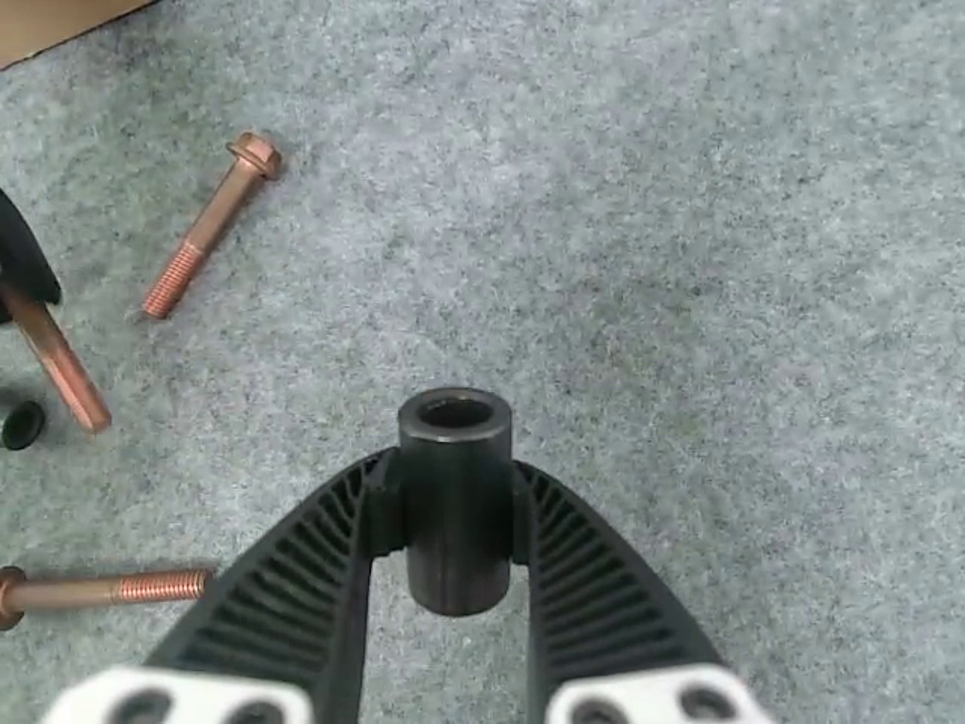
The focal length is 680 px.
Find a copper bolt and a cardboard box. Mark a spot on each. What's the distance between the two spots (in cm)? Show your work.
Copper bolt: at (257, 165), depth ≈ 24.6 cm
Cardboard box: at (35, 26), depth ≈ 26.5 cm
Offset across the image ≈ 11.3 cm
Depth offset = 26.5 − 24.6 = 1.9 cm
Total distance = √(offset across the image² + depth offset²) = √(11.3² + 1.9²) = 11.5 cm
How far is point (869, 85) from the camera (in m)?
0.251
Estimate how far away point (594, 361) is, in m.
0.236
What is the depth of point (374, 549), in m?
0.117
